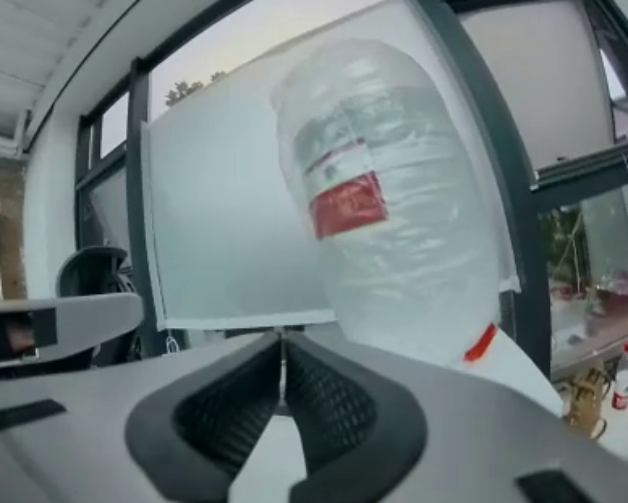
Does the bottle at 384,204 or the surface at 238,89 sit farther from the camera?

the surface at 238,89

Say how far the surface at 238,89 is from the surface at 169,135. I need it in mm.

521 millimetres

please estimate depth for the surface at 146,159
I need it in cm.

120.7 centimetres

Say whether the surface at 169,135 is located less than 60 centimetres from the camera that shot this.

no

